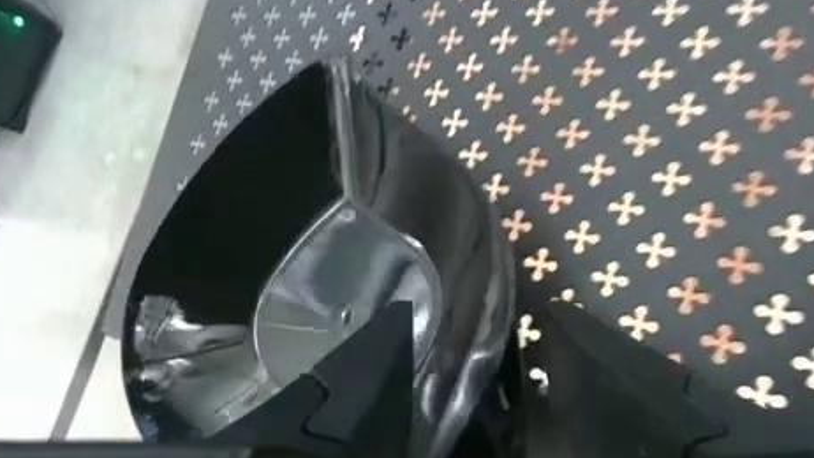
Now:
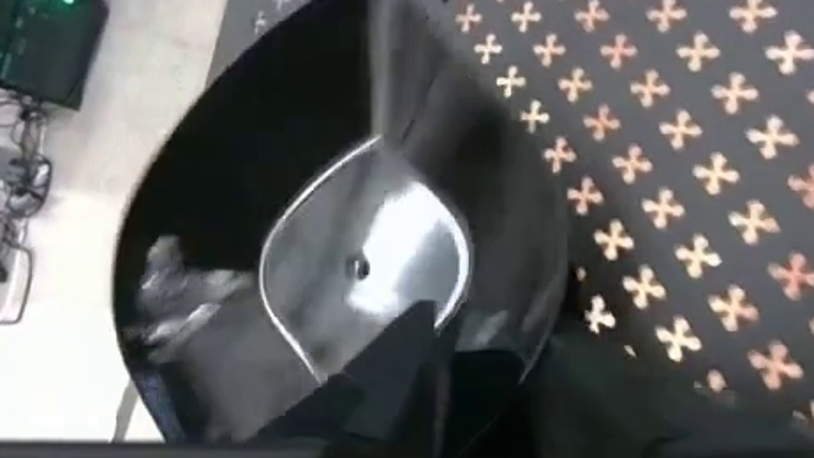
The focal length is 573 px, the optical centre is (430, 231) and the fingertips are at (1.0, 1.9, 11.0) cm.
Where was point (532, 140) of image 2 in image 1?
[473, 176]
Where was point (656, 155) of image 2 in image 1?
[576, 191]
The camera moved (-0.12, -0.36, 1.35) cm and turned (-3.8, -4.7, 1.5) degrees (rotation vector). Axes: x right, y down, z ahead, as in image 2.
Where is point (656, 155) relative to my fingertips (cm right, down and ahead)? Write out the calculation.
Match in image 1: (576, 191)
Lens distortion: small
Corrected for the turn = (576, 191) rotated by (3.8, 4.7, -1.5) degrees = (627, 147)
Parallax in x = 627 - 656 = -29 px
Pixels from centre = 627 - 430 = 197 px
Depth = (focal length × move right - pixels from centre × move ahead) / parallax = (573 × (-0.12) - 197 × 1.35) / (-29) = (-68.76 - 265.95) / (-29) = -334.71 / (-29) = 11.5 cm
Right of the camera = (x - centre x) × depth / focal length = (656 - 430) × 11.5 / 573 = 4.5 cm
Down from the camera = (y - centre y) × depth / focal length = (155 - 231) × 11.5 / 573 = -1.5 cm
Offset = (right, down, depth) - fingertips = (4.5, -1.5, 11.5) - (1.0, 1.9, 11.0) = (3.5, -3.4, 0.5) cm
Between the fingers? no
